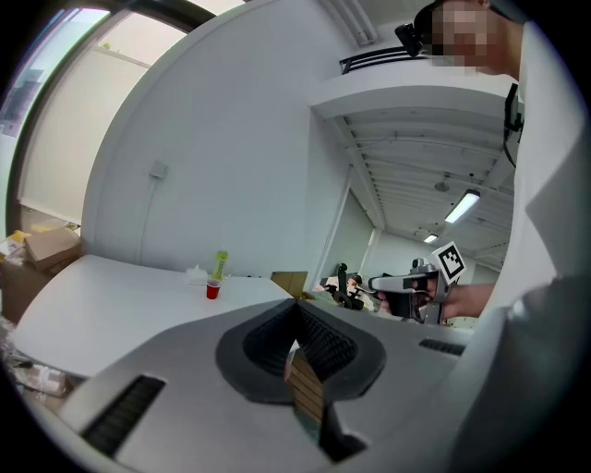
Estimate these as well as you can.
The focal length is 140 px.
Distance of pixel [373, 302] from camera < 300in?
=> yes
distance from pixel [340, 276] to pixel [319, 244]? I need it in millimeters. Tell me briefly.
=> Pixel [340, 276] and pixel [319, 244] sit about 1459mm from each other.
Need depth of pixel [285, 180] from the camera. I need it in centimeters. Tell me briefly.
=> Measured from the camera, pixel [285, 180] is 113.9cm away.
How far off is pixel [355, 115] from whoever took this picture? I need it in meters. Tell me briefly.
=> Pixel [355, 115] lies at roughly 1.302m from the camera.
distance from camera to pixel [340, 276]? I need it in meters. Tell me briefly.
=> The z-distance from the camera to pixel [340, 276] is 2.884m.
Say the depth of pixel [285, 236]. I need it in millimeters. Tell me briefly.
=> Looking through the camera, pixel [285, 236] is about 1312mm away.
